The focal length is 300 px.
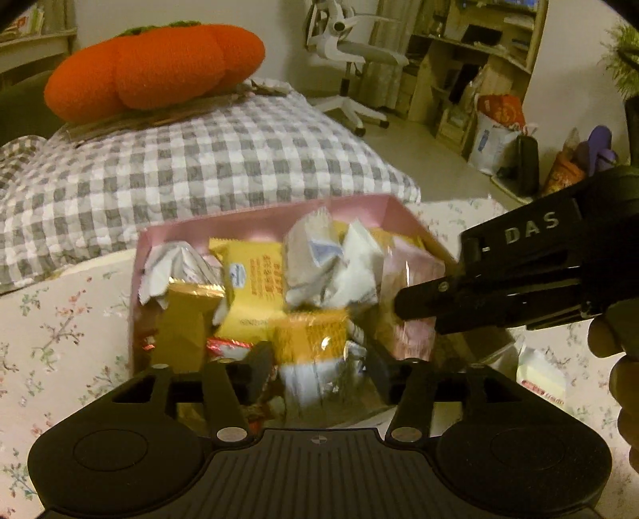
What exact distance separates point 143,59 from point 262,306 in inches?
12.59

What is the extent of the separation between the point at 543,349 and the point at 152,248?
1.269ft

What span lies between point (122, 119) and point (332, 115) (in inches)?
63.44

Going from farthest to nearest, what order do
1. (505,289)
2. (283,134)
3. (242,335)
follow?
(283,134) → (242,335) → (505,289)

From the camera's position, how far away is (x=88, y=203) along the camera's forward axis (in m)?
0.218

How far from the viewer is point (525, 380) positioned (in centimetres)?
19.5

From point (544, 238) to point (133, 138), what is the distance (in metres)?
0.393

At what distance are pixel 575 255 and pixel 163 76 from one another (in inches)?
15.16

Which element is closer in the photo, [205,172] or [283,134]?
[205,172]

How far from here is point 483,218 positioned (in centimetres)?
39.7

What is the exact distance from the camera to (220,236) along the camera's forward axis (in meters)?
0.251

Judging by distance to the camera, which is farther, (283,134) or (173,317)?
(283,134)

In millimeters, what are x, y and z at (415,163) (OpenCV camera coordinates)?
(468, -555, 1351)

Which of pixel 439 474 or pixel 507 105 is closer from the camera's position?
pixel 439 474

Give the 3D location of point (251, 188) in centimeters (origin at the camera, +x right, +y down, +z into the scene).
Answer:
(-7.0, -8.9, 28.8)

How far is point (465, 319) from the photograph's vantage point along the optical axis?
155mm

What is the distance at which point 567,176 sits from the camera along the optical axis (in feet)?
3.231

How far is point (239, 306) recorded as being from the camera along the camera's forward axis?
17.9cm

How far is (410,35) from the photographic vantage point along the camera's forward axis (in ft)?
4.984

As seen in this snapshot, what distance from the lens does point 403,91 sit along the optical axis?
1.835 metres

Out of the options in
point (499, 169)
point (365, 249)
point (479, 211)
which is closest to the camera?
point (365, 249)

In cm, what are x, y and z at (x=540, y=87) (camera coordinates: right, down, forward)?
(127.7, -109.2, 110.8)

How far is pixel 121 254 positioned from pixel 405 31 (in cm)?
223.6
